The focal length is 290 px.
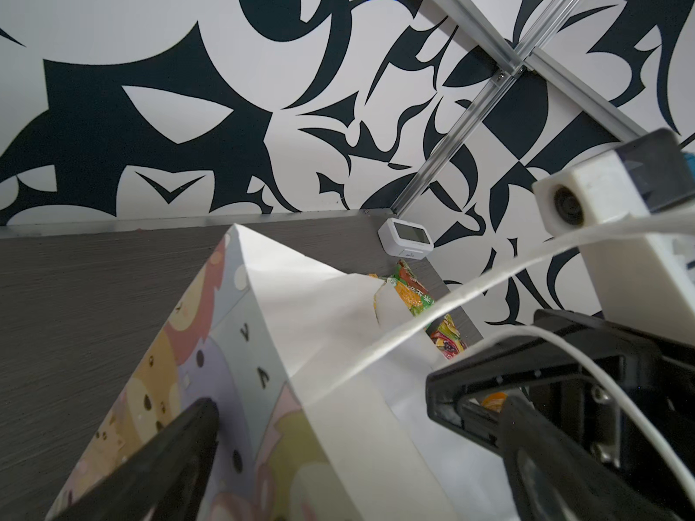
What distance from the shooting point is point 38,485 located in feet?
0.80

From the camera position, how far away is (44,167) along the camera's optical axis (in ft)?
1.07

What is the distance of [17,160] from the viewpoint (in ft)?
1.01

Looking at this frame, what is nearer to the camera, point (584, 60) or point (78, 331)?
point (78, 331)

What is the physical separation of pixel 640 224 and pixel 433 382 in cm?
10.5

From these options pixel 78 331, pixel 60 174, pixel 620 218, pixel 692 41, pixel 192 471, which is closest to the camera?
pixel 192 471

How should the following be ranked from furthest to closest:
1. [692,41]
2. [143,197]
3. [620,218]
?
[692,41], [143,197], [620,218]

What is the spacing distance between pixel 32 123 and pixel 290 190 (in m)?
0.34

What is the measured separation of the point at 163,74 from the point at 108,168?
0.13 meters

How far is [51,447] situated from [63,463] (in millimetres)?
17

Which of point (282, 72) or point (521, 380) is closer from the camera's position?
point (521, 380)

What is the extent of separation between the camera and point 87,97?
0.30 m

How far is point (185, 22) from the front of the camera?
0.29 m

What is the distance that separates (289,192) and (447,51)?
0.38m

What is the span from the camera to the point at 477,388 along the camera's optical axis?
134 mm

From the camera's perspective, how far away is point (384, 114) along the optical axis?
1.808 ft

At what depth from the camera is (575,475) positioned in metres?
0.06

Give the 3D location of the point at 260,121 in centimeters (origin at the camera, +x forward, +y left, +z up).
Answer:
(42.3, 12.6, 19.1)

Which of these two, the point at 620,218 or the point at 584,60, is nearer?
the point at 620,218

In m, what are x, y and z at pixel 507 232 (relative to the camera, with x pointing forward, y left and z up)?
(0.683, -0.382, 0.062)

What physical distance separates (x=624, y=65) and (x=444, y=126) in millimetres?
329

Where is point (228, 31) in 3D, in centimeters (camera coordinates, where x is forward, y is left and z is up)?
(31.7, 13.2, 23.7)

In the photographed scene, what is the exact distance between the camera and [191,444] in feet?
0.26
